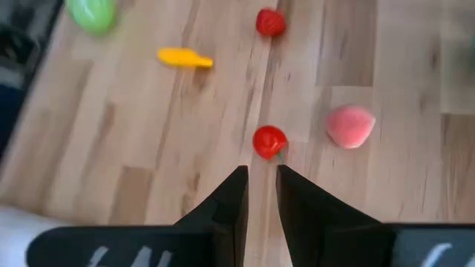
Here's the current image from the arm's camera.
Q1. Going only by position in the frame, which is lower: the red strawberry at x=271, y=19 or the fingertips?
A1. the fingertips

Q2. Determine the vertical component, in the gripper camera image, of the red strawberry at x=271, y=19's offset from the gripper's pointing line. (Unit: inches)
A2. 3.0 up

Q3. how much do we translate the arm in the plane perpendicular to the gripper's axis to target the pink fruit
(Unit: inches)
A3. 2.4 to the right / 0.3 up

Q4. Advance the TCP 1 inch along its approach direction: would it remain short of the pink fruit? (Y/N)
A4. Y

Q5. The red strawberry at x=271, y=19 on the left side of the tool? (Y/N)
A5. N

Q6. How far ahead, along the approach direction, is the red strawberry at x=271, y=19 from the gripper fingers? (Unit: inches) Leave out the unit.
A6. 5.3

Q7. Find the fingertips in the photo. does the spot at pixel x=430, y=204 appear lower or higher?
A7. lower

